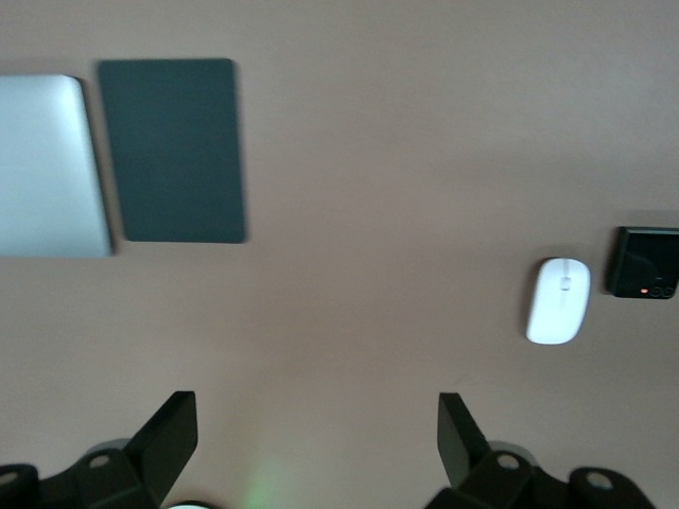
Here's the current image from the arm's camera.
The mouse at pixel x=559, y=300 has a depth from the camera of 0.478m.
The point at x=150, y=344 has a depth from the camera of 0.559m.
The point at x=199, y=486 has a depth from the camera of 0.635m.
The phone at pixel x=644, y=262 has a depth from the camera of 0.468m.
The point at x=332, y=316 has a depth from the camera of 0.528m.
